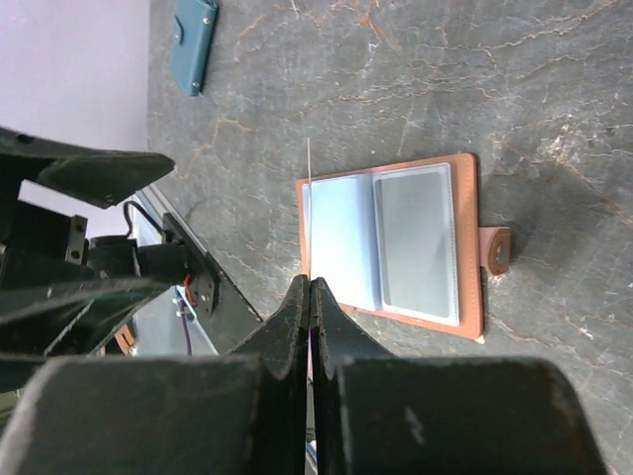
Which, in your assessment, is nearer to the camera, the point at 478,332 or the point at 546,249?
the point at 546,249

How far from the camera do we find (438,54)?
0.721 ft

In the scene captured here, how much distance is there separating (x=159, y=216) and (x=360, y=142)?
1.607ft

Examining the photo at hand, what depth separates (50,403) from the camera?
32 millimetres

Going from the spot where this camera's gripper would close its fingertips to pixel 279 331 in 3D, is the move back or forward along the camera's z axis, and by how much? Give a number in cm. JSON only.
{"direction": "back", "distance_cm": 5.7}

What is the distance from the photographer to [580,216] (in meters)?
0.17

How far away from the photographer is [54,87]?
628 millimetres

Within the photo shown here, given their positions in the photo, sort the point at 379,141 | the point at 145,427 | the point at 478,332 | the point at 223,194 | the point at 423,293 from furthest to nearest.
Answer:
the point at 223,194 > the point at 379,141 > the point at 423,293 > the point at 478,332 > the point at 145,427

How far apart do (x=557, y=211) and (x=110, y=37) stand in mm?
720

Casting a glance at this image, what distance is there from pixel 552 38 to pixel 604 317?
0.421 feet

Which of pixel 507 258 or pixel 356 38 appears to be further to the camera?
pixel 356 38

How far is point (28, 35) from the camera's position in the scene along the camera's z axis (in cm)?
57.8

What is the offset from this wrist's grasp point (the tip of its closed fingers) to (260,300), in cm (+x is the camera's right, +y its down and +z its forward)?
(-5.7, 4.9, 27.1)

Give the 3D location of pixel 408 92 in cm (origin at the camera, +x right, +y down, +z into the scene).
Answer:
(5.8, -9.0, 23.9)

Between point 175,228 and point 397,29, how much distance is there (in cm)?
44.3

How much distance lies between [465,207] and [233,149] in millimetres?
285

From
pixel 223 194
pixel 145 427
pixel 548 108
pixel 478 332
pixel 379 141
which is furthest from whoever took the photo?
pixel 223 194

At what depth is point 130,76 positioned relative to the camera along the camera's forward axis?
2.242ft

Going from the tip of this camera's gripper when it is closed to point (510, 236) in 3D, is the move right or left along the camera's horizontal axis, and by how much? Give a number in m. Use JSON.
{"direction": "right", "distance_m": 0.102}

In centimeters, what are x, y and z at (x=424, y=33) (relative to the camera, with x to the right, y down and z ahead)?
(6.4, -12.0, 22.5)

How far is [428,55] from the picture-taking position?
0.736 feet

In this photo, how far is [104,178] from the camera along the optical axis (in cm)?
24.0

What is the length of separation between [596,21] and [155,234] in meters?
0.66

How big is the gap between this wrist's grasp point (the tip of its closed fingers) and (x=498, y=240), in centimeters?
10.2

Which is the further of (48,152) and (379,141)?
(379,141)

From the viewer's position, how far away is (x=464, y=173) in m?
0.21

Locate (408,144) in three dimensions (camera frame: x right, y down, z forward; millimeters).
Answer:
(59, -59, 243)
